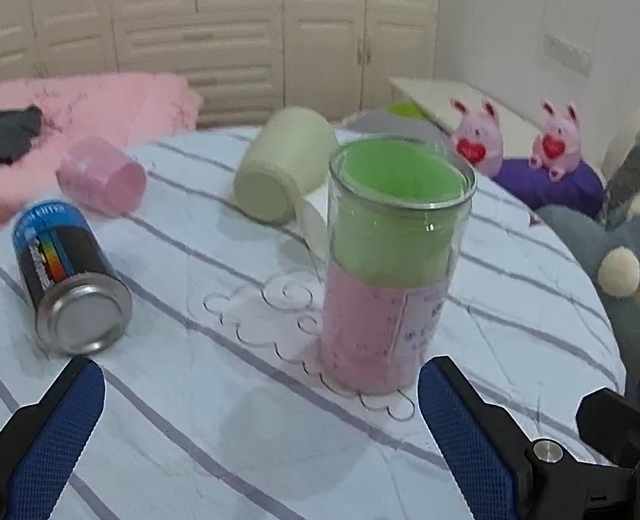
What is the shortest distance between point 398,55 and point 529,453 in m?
2.229

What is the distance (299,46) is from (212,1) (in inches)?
18.07

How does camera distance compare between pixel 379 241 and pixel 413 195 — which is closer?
pixel 379 241

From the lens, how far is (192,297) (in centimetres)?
30.0

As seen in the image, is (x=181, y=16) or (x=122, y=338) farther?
(x=181, y=16)

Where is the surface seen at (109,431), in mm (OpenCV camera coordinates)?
(-112, 96, 205)

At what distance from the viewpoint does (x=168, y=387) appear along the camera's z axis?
23.5 cm

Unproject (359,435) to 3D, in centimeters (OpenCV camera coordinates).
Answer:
(2.4, 9.5, 22.4)

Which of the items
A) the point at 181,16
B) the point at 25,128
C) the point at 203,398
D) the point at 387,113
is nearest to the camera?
the point at 203,398

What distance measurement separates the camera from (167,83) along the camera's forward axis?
4.477 ft

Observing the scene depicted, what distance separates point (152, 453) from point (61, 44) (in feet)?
6.824

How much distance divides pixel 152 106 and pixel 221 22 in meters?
0.830

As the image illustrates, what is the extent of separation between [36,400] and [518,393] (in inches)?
11.67

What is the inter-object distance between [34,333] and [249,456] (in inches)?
6.87

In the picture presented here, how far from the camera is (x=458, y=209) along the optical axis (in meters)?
0.176

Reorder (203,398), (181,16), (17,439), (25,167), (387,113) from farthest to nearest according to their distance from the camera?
1. (181,16)
2. (387,113)
3. (25,167)
4. (203,398)
5. (17,439)

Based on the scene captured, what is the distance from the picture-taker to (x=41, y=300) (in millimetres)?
214

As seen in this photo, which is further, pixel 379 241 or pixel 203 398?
pixel 203 398

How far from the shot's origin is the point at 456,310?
1.001 ft

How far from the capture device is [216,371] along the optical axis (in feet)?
0.818

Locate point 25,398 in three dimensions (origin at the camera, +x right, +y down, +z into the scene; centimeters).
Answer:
(-17.4, 8.7, 20.9)

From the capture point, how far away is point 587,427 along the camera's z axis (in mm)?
114

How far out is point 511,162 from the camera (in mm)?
848
